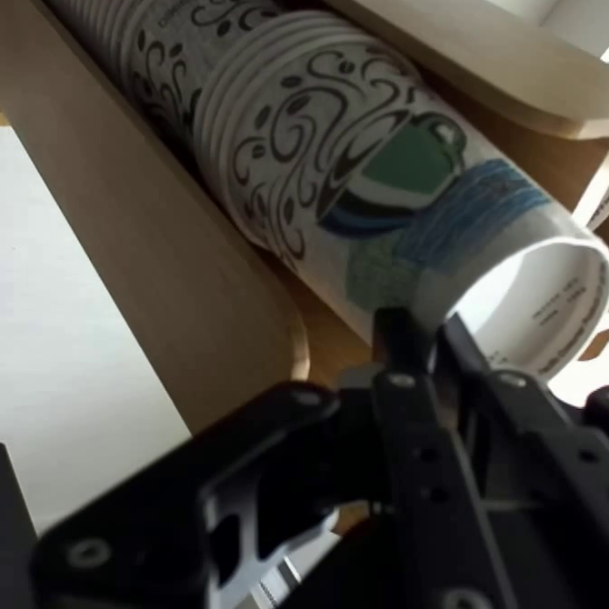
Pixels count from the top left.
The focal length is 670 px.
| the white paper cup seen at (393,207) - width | 2.5 inches |
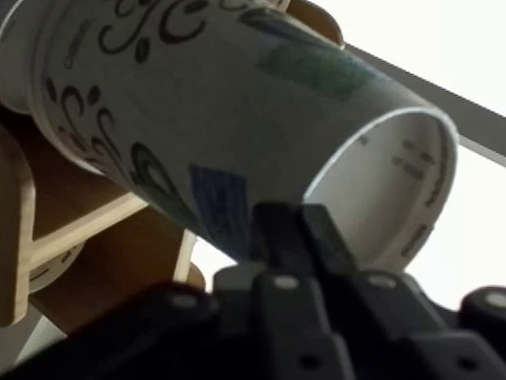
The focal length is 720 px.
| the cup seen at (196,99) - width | 2.5 inches |
